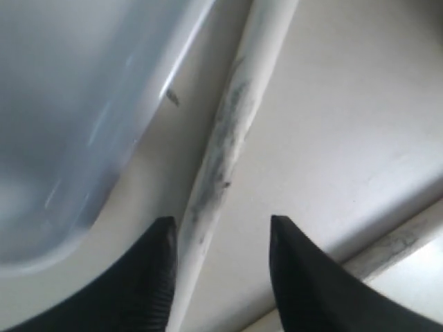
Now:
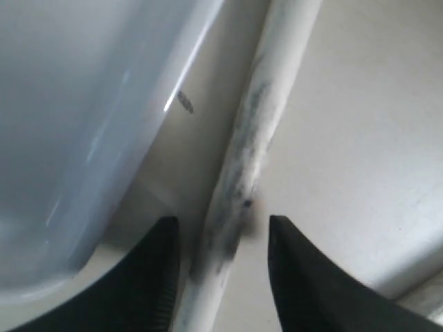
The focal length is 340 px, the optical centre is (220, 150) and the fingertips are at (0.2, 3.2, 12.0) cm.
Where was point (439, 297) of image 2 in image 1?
[382, 256]
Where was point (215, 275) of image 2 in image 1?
[198, 245]
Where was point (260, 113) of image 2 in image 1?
[240, 108]
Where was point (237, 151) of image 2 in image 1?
[219, 140]
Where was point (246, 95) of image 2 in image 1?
[227, 92]
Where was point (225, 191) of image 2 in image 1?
[208, 174]
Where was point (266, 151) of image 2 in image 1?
[244, 140]
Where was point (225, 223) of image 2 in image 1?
[207, 201]
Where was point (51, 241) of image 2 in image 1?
[51, 220]
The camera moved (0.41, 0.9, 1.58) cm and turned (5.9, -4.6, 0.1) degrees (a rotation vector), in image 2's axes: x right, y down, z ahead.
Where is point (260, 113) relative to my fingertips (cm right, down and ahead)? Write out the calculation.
Match in image 1: (240, 108)
Lens distortion: small
Corrected for the turn = (240, 108) rotated by (-5.9, 4.6, -0.1) degrees = (267, 143)
Parallax in y = 143 - 113 = 30 px
Pixels from centre = 143 - 150 = -7 px
Depth = (focal length * move down - pixels from centre * move ahead) / parallax = (340 * 0.9 - (-7) * 1.58) / 30 = (306 - (-11.06)) / 30 = 317.06 / 30 = 10.6 cm
Right of the camera = (x - centre x) * depth / focal length = (260 - 220) * 10.6 / 340 = 1.2 cm
Down from the camera = (y - centre y) * depth / focal length = (113 - 150) * 10.6 / 340 = -1.2 cm
From the fingertips = (right, down, depth) - fingertips = (1.2, -1.2, 10.6) - (0.2, 3.2, 12.0) = (1.0, -4.4, -1.4) cm
Is that point where the fingertips would close? no
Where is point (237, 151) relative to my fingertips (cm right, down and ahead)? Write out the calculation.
Match in image 1: (219, 140)
Lens distortion: small
Corrected for the turn = (219, 140) rotated by (-5.9, 4.6, -0.1) degrees = (246, 175)
Parallax in y = 175 - 151 = 24 px
Pixels from centre = 175 - 150 = 25 px
Depth = (focal length * move down - pixels from centre * move ahead) / parallax = (340 * 0.9 - 25 * 1.58) / 24 = (306 - 39.5) / 24 = 266.5 / 24 = 11.1 cm
Right of the camera = (x - centre x) * depth / focal length = (237 - 220) * 11.1 / 340 = 0.6 cm
Down from the camera = (y - centre y) * depth / focal length = (151 - 150) * 11.1 / 340 = 0.0 cm
From the fingertips = (right, down, depth) - fingertips = (0.6, 0.0, 11.1) - (0.2, 3.2, 12.0) = (0.4, -3.2, -0.9) cm
Is that point where the fingertips would close? no
